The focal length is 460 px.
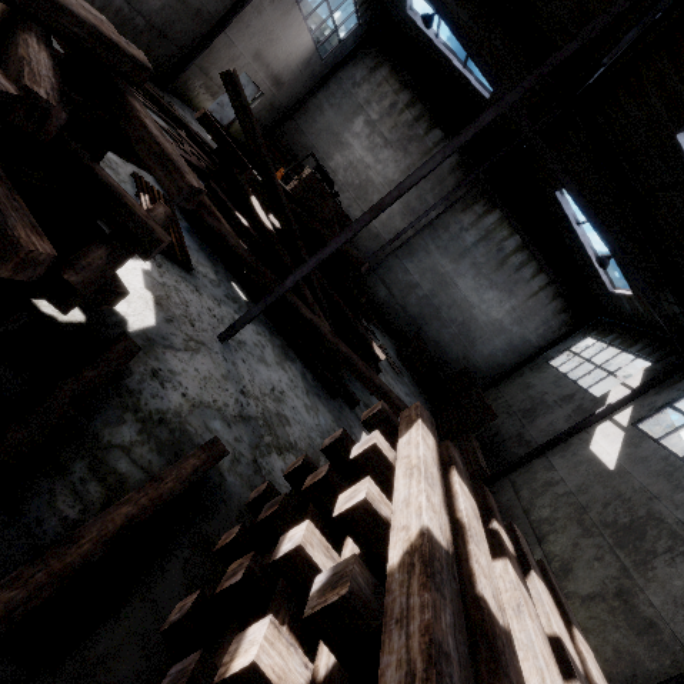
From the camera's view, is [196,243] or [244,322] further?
[196,243]

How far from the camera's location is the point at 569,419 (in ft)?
49.1

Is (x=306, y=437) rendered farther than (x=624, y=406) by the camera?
No

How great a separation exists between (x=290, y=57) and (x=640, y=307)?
51.4 feet

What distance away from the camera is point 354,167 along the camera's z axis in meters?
21.3

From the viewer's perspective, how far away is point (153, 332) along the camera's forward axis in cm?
515

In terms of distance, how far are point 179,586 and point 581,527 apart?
33.2ft

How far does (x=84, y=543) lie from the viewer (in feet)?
8.60

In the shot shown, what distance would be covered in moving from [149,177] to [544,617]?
855 centimetres

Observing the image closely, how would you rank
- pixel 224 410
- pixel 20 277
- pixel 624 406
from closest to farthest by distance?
pixel 20 277
pixel 224 410
pixel 624 406

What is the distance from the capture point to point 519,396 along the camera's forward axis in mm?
19107

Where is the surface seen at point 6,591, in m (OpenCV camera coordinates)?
(-1.64, 1.22, 2.14)

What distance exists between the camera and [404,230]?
13.5 metres

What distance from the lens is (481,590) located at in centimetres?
225

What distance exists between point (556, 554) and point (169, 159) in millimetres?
10979

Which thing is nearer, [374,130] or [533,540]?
[533,540]

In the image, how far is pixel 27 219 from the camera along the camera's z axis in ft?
8.23

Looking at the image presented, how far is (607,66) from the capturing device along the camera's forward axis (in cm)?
1067

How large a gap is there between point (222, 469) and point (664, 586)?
8.24m

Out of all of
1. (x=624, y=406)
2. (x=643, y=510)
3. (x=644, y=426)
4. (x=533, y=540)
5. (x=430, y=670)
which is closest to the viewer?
(x=430, y=670)

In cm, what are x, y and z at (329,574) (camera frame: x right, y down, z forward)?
(-6, 99, 191)

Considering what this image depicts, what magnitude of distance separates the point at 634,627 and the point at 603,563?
1.61 meters

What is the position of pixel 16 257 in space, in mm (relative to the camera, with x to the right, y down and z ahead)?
(-1693, -435, 2337)
